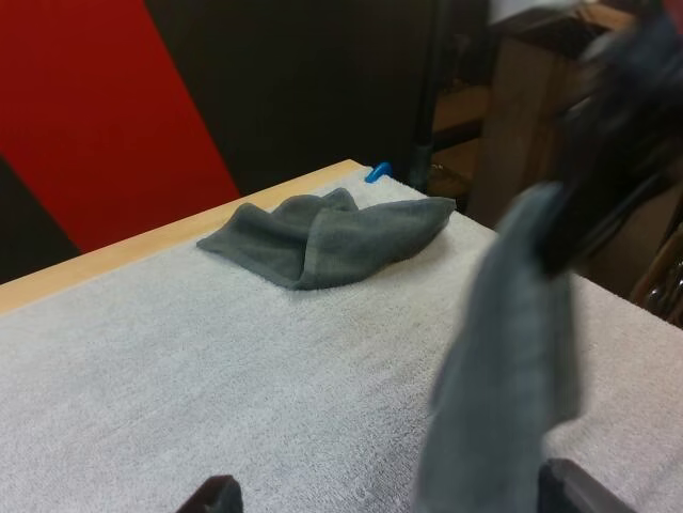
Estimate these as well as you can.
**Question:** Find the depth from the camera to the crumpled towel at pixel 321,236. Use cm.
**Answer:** 67.9 cm

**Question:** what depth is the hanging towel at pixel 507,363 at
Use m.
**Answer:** 0.299 m

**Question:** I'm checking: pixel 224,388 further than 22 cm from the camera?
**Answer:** Yes

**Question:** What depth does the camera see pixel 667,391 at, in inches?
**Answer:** 22.6 in

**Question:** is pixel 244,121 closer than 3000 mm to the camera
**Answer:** Yes

